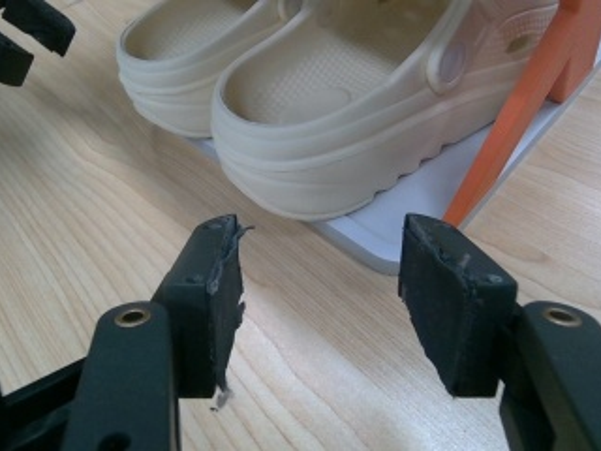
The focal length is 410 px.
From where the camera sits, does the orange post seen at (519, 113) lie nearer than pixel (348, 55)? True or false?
true
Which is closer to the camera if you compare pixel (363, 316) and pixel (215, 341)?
pixel (215, 341)
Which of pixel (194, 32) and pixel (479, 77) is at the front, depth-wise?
pixel (479, 77)
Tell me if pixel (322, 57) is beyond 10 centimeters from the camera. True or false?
true
